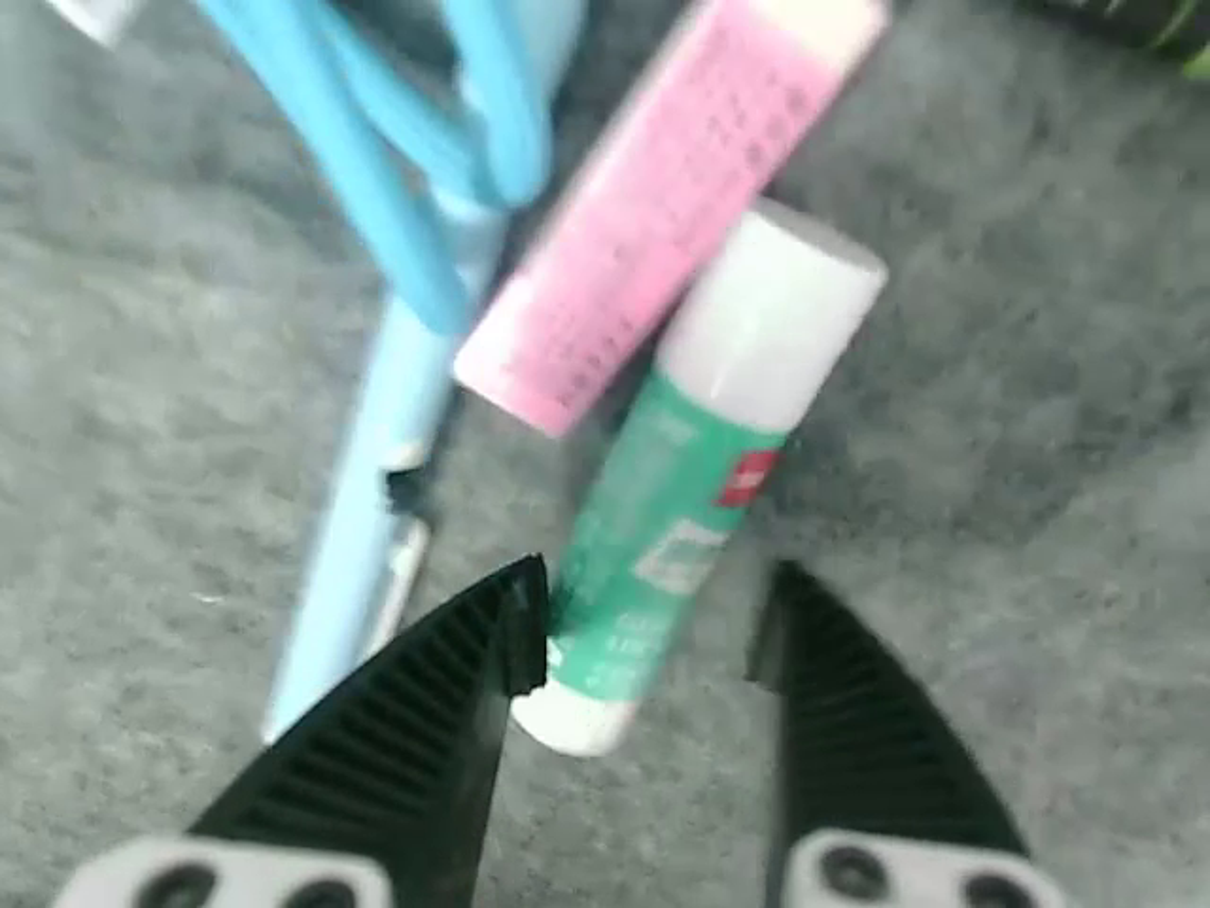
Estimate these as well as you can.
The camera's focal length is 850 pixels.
more remote of the pen and the glue stick: the pen
grip width for the glue stick: 2.3 centimeters
the glue stick tip-to-tip length: 9.6 centimeters
